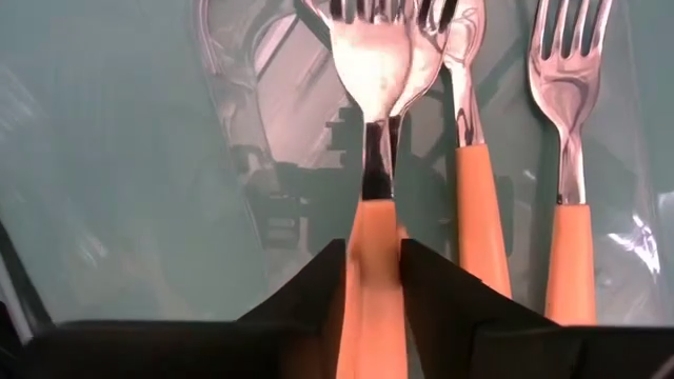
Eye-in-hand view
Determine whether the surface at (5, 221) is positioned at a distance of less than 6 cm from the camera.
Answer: no
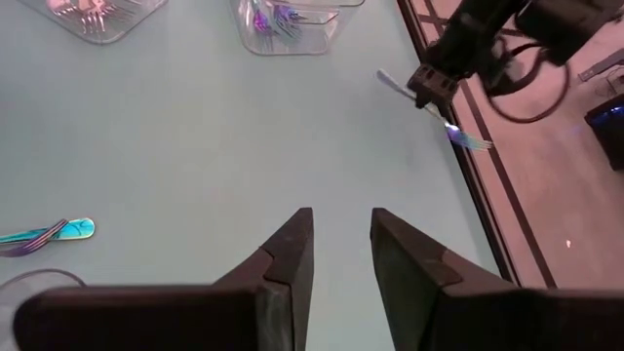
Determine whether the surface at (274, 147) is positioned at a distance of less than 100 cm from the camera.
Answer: yes
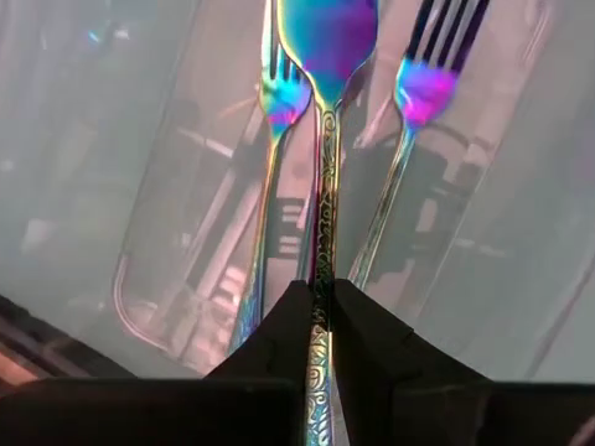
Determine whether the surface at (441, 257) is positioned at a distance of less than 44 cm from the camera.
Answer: yes
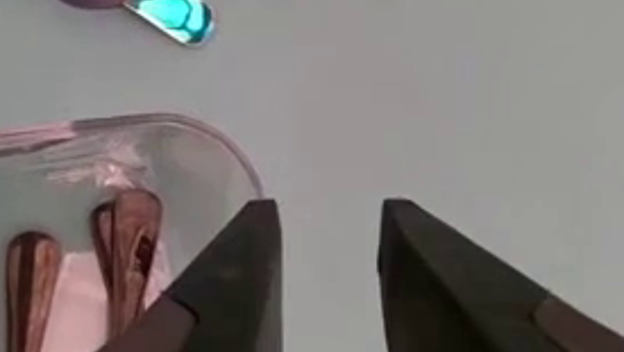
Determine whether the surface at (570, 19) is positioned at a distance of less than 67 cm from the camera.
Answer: yes
